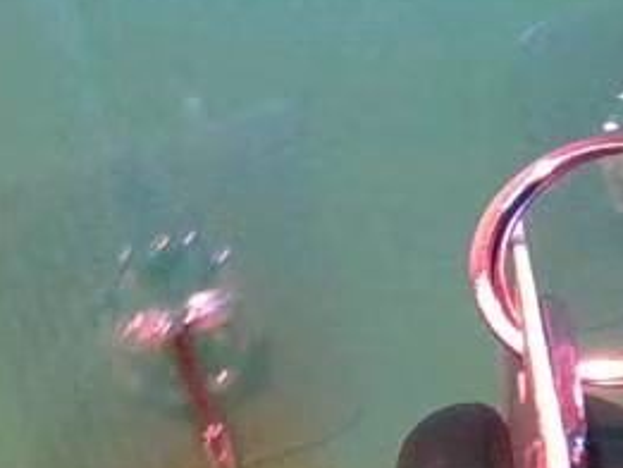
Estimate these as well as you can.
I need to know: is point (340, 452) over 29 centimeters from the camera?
no
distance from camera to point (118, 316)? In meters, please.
0.149 meters
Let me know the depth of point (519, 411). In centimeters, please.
7.8 centimeters
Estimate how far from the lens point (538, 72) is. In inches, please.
6.3 inches
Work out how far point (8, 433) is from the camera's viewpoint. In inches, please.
5.8 inches
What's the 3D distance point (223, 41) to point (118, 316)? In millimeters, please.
43 millimeters
